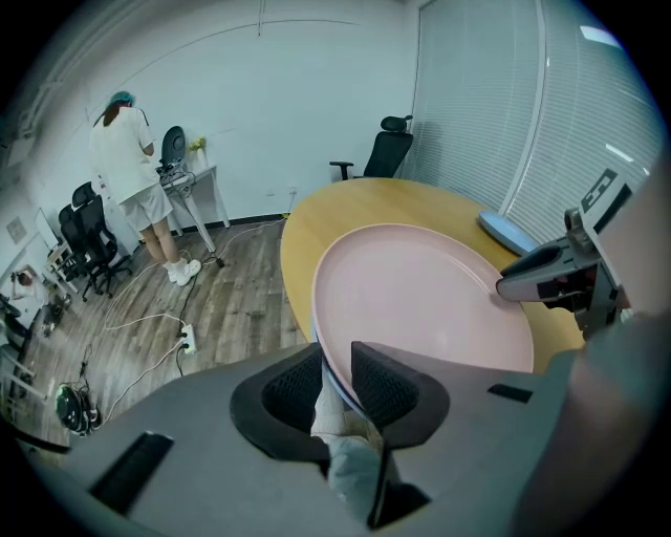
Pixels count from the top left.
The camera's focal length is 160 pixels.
How far away does the high-backed office chair near x=382, y=148 sit from the point where this was shot in cm? Roughly 128.9 cm from the viewpoint.
In three-dimensional space, how far apart are the surface at x=375, y=320 and the high-backed office chair near x=382, y=148 in cm? That's roughly 170.2 cm.
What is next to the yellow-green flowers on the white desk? A dark monitor-like object
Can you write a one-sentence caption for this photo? A gripper holds a pink plate near a round wooden table while a person stands at a desk in an office.
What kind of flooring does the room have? Grey-brown wood-look planks
